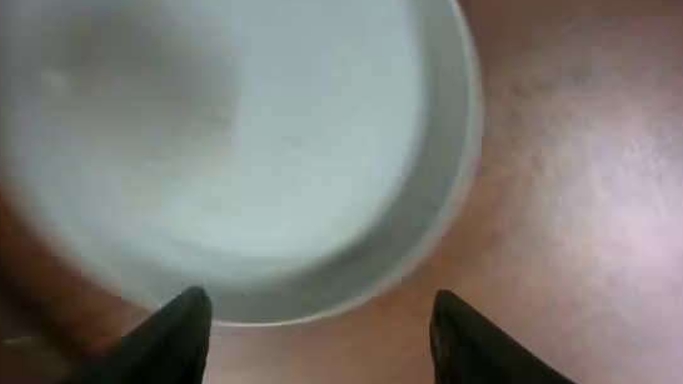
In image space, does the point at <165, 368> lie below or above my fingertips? below
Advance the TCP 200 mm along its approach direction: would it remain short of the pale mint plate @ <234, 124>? no
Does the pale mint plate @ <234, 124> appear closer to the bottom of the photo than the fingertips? no
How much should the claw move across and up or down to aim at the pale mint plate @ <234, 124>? 37 mm to the left / 11 mm up
